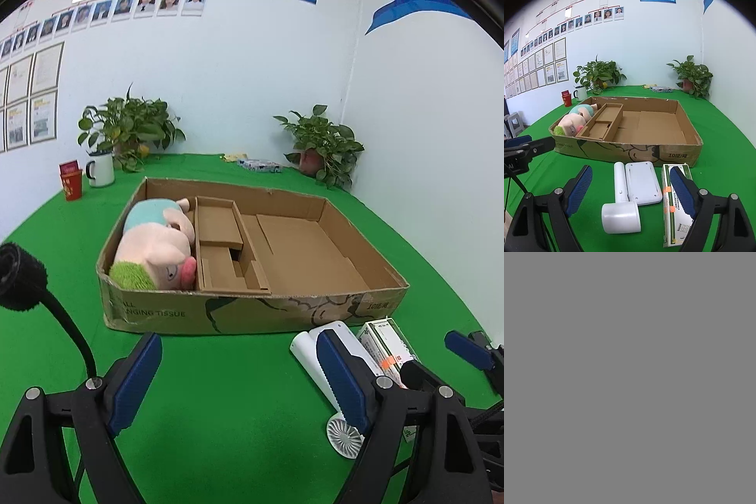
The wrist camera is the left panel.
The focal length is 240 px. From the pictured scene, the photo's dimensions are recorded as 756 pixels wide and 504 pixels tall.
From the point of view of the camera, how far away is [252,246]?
1.073 ft

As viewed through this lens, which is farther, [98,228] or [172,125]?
[172,125]

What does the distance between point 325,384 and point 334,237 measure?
378mm

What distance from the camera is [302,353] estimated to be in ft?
0.791

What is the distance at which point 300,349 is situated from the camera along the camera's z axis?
24.4 centimetres

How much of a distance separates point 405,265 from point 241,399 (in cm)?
56.5

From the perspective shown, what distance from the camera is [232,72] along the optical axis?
3.056ft

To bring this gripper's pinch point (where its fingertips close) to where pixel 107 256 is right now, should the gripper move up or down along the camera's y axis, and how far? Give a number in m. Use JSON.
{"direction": "up", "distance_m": 0.041}

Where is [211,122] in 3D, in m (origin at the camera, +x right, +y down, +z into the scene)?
(-0.197, -0.661, 1.069)

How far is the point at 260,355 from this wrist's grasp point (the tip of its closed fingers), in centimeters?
15.0

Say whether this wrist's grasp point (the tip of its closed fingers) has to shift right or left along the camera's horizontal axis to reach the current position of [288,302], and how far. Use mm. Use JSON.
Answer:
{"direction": "right", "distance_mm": 47}

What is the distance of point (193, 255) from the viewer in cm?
30.2

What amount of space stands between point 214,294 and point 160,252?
0.230 feet

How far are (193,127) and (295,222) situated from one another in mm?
848

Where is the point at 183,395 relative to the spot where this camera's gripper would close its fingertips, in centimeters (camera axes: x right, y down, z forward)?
(-5.9, 9.6, 6.8)

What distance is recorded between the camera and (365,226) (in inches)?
28.17

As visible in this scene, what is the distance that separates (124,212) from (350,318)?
0.359 m

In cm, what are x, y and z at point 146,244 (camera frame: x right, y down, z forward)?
(-11.3, -1.0, 23.7)

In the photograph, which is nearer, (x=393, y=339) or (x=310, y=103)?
(x=393, y=339)

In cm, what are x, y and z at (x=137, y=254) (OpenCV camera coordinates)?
(-11.9, 0.1, 22.8)

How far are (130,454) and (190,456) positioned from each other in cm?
5.4

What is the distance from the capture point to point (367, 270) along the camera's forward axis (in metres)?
0.412

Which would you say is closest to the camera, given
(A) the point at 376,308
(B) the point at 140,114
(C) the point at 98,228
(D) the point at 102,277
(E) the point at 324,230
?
(D) the point at 102,277

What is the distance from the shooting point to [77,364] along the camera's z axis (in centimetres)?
18.5

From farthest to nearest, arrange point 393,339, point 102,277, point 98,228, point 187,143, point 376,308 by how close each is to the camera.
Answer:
point 187,143, point 98,228, point 376,308, point 393,339, point 102,277

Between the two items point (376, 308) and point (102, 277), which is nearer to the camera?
point (102, 277)

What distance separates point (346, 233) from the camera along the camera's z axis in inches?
18.94
